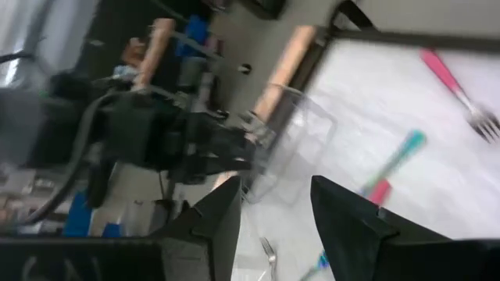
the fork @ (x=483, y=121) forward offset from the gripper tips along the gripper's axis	0.232 metres
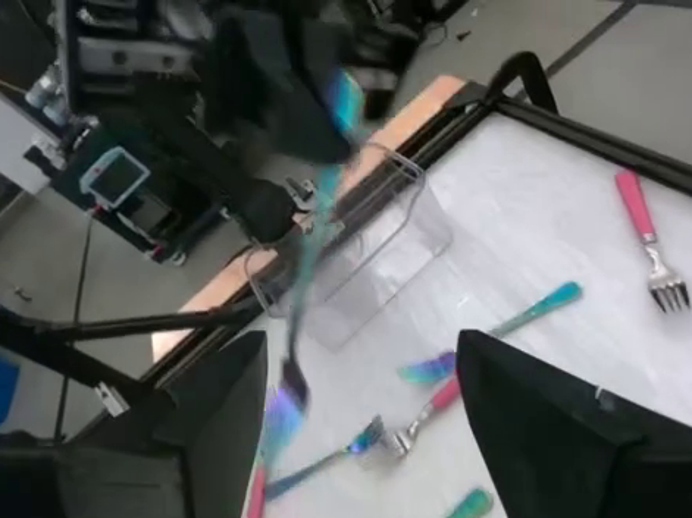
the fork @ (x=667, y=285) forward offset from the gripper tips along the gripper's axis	0.290 metres
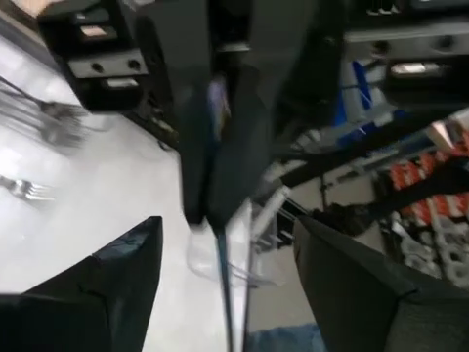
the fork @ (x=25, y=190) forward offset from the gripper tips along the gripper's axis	0.335 metres
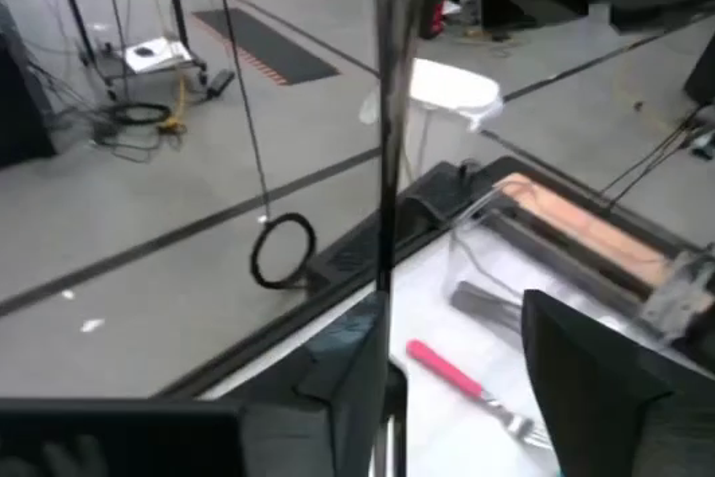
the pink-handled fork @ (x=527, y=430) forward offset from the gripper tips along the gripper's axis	0.254 metres
